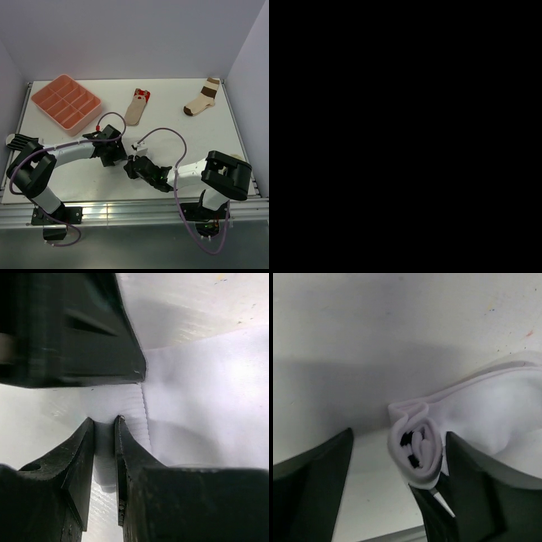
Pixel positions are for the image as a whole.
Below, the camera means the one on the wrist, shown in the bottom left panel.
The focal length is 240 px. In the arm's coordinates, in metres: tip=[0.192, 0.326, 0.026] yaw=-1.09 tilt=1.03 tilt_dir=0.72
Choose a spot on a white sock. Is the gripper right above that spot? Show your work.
White sock: at (218, 403)
Spot straight below the gripper: (108, 424)
Error right in the picture ≈ 0.066 m
Error up in the picture ≈ 0.014 m
Picture right, in the arm's axes = (cos(yaw), sin(yaw)) = (cos(-1.09), sin(-1.09)) = (0.462, -0.887)
Picture up, in the arm's axes = (-sin(yaw), cos(yaw)) = (0.887, 0.462)
Move = error right * picture right + error up * picture up = 0.066 * (0.462, -0.887) + 0.014 * (0.887, 0.462) = (0.043, -0.052) m
New position = tip + move = (0.192, 0.326) + (0.043, -0.052) = (0.235, 0.274) m
Length of the move = sqrt(0.043^2 + (-0.052)^2) = 0.067 m
Lined up (within 0.02 m)? 0.067 >= 0.02, so no
